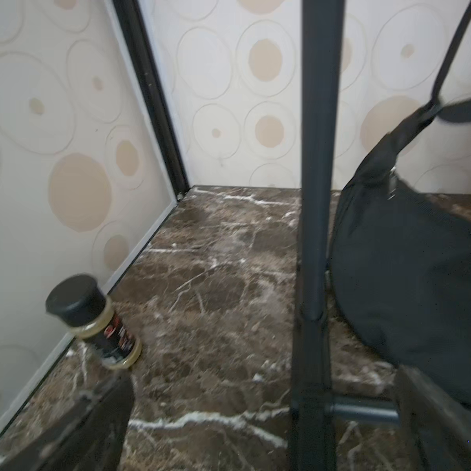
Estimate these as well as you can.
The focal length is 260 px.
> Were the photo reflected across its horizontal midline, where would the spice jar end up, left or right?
left
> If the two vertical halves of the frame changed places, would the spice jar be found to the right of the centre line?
yes
